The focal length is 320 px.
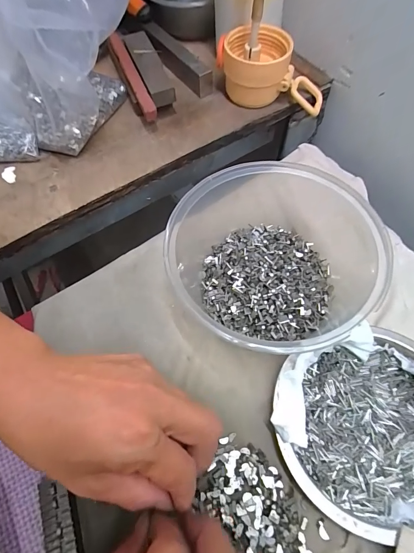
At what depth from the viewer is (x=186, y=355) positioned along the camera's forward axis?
0.790ft

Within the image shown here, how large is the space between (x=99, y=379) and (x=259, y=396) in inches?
4.51

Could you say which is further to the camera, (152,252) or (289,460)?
(152,252)

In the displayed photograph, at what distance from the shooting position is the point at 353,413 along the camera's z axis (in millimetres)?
216

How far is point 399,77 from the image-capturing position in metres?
0.33

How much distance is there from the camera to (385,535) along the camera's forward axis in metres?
0.17

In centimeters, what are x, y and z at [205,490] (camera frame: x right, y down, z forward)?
(-0.1, 13.6, 20.3)

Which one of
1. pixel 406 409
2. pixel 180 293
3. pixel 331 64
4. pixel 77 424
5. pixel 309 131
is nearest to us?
pixel 77 424

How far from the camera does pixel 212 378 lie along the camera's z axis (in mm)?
233

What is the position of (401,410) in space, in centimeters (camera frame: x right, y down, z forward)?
(13.1, 9.0, 21.4)

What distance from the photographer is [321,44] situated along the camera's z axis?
329mm

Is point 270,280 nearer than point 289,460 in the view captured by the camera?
No

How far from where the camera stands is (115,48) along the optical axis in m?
0.34

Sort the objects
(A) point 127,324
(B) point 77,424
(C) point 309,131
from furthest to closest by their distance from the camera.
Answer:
1. (C) point 309,131
2. (A) point 127,324
3. (B) point 77,424

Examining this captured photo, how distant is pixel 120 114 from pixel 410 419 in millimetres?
369

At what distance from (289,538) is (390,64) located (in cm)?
40.5

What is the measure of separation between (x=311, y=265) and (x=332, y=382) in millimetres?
88

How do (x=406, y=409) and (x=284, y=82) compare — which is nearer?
(x=406, y=409)

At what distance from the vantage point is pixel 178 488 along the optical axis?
16.6 cm

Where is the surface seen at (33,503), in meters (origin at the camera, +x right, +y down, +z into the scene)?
(-0.113, 0.147, 0.207)

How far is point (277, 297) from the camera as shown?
243 mm

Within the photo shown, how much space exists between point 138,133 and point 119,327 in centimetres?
19.5

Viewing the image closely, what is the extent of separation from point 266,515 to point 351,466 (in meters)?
0.06
